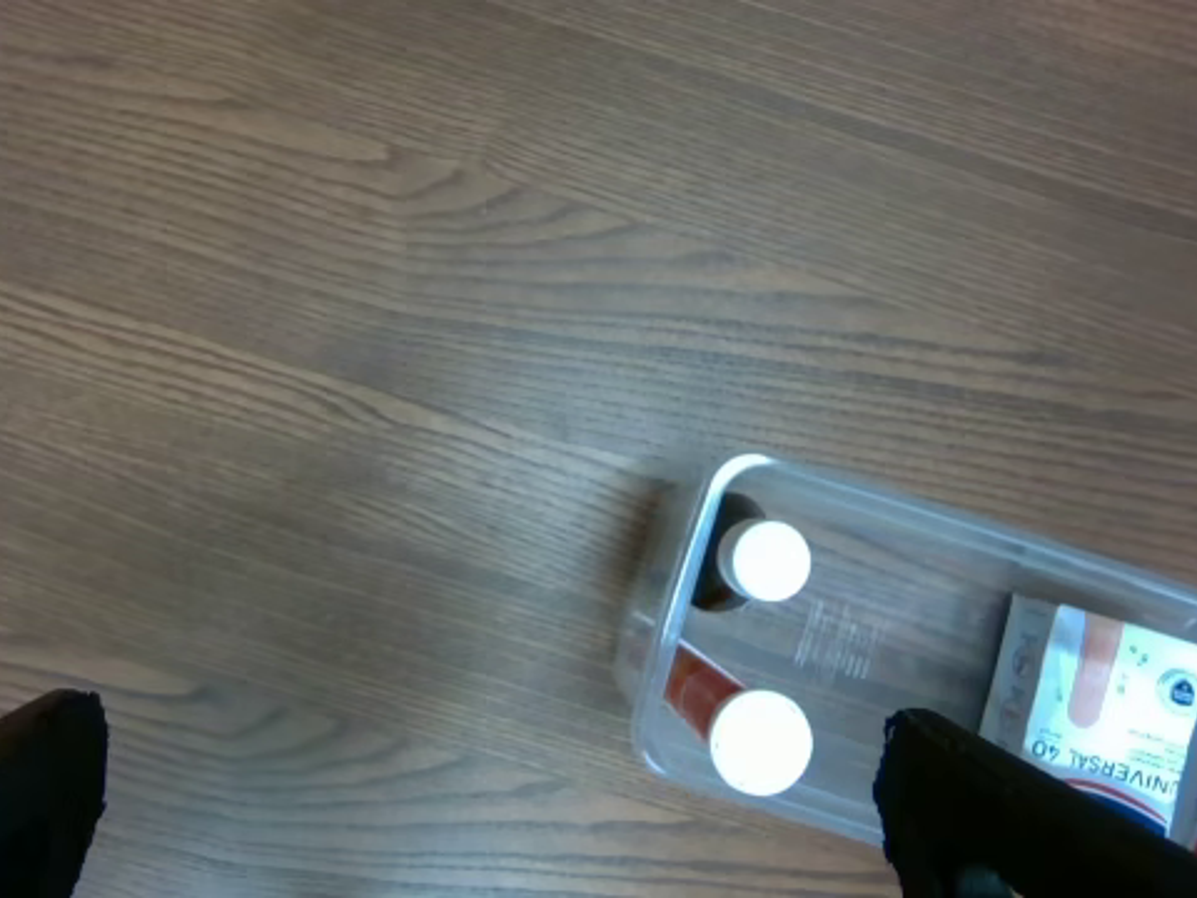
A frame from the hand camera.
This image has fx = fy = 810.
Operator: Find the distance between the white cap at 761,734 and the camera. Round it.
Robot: I'd estimate 10 inches.
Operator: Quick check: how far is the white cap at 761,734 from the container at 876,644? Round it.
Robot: They're about 7 inches apart.
